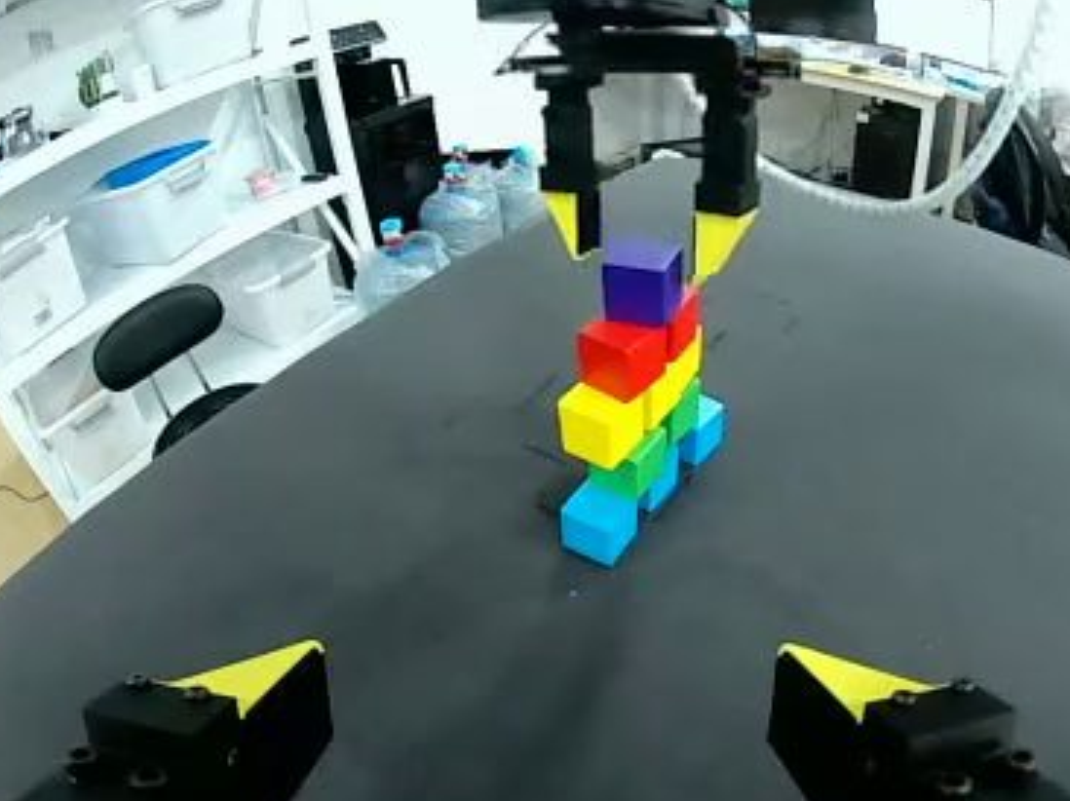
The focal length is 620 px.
Query: Scanning this photo from top to bottom, which of the blue cube near <594, 518> or the red cube near <621, 355> do you reach last?
Result: the blue cube
Query: Sweeping a ruler's edge bottom-to-top across the picture, which object does it meet first, the purple cube near <641, 267> or the yellow cube near <600, 428>?
Result: the yellow cube
